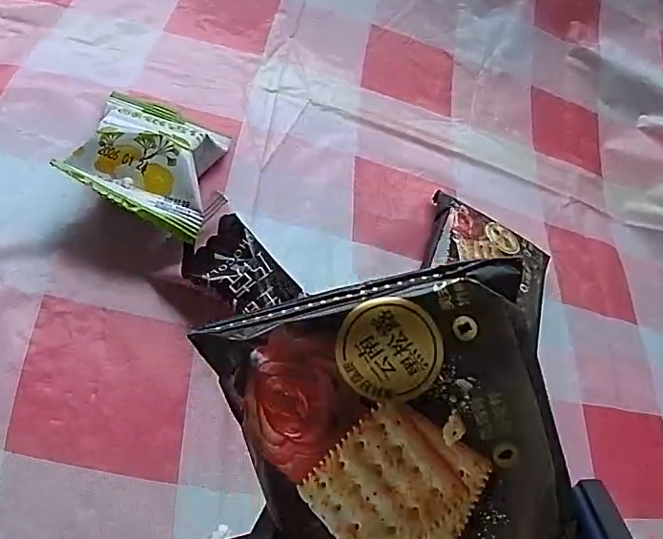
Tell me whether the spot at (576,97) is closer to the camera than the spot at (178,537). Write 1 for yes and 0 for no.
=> 0
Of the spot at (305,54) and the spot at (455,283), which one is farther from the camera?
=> The spot at (305,54).
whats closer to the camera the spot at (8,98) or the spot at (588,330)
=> The spot at (8,98).
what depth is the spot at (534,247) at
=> 10.7 in.
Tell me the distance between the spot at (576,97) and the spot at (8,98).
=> 13.5 in.
